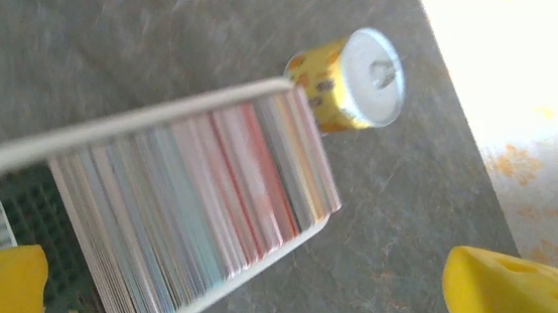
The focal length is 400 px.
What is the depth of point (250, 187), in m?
0.217
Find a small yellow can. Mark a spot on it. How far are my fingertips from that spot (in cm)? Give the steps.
Where the fingertips would meet: pixel (247, 265), depth ~ 9.3 cm
Small yellow can: pixel (353, 80), depth ~ 28.1 cm
Ahead = object depth - fingertip depth = 28.1 - 9.3 = 18.8 cm
Right of the fingertips ~ 7.6 cm
Down from the fingertips ~ -6.2 cm
Distance = sqrt(ahead**2 + right**2 + down**2) = sqrt(18.8**2 + 7.6**2 + (-6.2)**2) = 21.2 cm
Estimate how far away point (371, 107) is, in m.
0.288
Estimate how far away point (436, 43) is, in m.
0.494
